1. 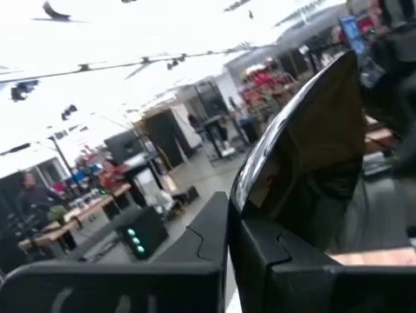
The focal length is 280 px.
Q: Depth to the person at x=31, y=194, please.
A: The person at x=31, y=194 has a depth from the camera of 3.30 m.
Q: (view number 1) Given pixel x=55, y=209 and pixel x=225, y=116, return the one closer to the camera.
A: In the depth comparison of pixel x=55, y=209 and pixel x=225, y=116, the closer one is pixel x=55, y=209.
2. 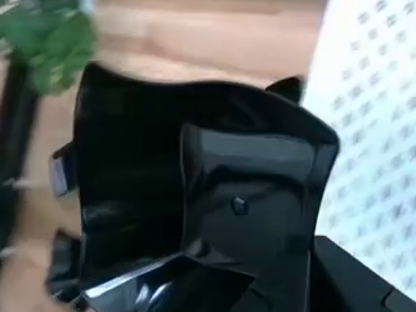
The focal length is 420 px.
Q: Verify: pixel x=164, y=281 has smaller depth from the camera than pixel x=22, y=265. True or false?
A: True.
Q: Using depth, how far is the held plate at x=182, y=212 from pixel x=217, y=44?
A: As the crow flies, the held plate at x=182, y=212 to pixel x=217, y=44 is 0.36 m.
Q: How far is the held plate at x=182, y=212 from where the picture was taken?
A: The photo places the held plate at x=182, y=212 at a depth of 0.13 m.
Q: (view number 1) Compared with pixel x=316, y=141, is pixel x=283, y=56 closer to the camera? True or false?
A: False.
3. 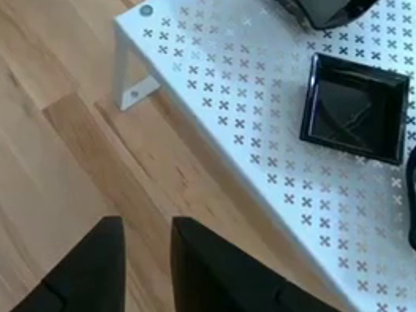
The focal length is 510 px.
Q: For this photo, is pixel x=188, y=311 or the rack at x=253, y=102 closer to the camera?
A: In the depth comparison of pixel x=188, y=311 and the rack at x=253, y=102, the closer one is pixel x=188, y=311.
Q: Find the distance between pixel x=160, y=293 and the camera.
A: The z-distance from the camera to pixel x=160, y=293 is 0.44 m.
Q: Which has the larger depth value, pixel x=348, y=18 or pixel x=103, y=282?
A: As for pixel x=348, y=18 and pixel x=103, y=282, the farther away is pixel x=348, y=18.
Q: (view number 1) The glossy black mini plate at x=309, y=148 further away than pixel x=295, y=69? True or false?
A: False.
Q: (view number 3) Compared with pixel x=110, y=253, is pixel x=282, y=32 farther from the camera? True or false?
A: True.
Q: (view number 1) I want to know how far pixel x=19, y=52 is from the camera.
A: The depth of pixel x=19, y=52 is 2.96 m.
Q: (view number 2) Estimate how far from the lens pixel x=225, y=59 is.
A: Pixel x=225, y=59 has a depth from the camera of 0.46 m.
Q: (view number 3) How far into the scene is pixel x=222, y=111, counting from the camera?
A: The depth of pixel x=222, y=111 is 0.35 m.
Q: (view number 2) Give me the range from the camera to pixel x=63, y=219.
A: The range from the camera to pixel x=63, y=219 is 0.60 m.
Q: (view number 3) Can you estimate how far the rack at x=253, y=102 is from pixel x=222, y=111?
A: The distance of pixel x=222, y=111 from the rack at x=253, y=102 is about 0.02 m.
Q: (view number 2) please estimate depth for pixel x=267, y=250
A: Measured from the camera, pixel x=267, y=250 is 0.12 m away.
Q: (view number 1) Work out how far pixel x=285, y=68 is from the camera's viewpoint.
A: The estimated depth of pixel x=285, y=68 from the camera is 5.04 m.
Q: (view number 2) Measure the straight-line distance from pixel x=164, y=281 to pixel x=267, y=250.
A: The 3D distance between pixel x=164, y=281 and pixel x=267, y=250 comes to 0.04 m.
